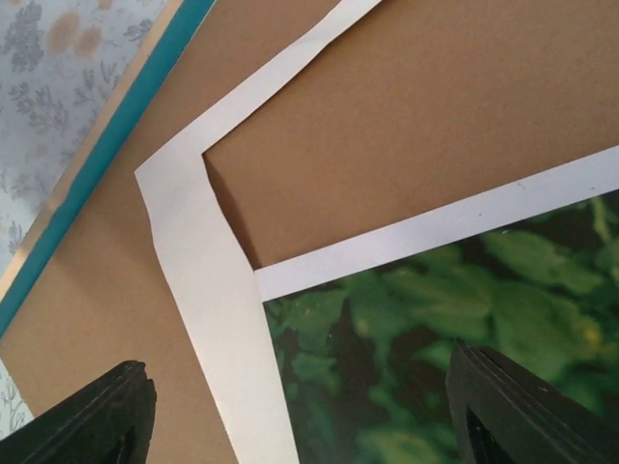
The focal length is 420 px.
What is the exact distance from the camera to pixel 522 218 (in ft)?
0.582

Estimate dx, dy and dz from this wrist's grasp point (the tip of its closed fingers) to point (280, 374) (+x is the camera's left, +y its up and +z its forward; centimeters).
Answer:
(1.2, -3.6, 10.9)

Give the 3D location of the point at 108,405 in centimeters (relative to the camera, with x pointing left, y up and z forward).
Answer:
(3.7, -3.2, 7.4)

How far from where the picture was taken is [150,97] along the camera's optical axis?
0.284 metres

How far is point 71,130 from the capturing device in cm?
31.8

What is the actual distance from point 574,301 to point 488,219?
0.045 m

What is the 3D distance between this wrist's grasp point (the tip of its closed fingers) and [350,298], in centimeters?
10.7

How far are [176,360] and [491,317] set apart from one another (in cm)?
16.5

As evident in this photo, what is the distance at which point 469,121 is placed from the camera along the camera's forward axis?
19.7cm

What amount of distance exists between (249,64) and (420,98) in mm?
110

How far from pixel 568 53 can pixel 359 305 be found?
0.476 feet

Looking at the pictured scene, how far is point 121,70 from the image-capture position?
1.017 feet

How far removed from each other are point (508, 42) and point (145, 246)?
0.227 metres

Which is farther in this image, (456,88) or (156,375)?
(156,375)

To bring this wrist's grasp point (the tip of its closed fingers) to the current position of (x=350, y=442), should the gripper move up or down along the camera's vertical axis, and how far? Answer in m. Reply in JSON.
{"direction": "down", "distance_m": 0.059}

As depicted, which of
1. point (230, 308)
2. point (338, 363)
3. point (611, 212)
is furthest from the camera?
point (230, 308)

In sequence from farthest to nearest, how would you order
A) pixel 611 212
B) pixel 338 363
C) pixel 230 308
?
pixel 230 308 > pixel 338 363 > pixel 611 212

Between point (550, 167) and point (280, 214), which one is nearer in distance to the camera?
point (550, 167)

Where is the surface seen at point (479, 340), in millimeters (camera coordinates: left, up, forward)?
(-70, -45, 175)

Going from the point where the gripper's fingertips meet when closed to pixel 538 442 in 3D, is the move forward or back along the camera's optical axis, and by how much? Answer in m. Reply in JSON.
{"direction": "back", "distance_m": 0.028}

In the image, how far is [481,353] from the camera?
0.089 metres

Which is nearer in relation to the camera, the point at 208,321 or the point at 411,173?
the point at 411,173

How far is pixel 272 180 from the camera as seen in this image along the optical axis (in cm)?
23.1

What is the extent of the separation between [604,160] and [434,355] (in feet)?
0.342

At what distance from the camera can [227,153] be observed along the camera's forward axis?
247 millimetres

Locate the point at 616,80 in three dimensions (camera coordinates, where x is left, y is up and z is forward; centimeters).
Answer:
(-12.7, 6.3, 17.7)

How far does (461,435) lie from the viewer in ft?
0.318
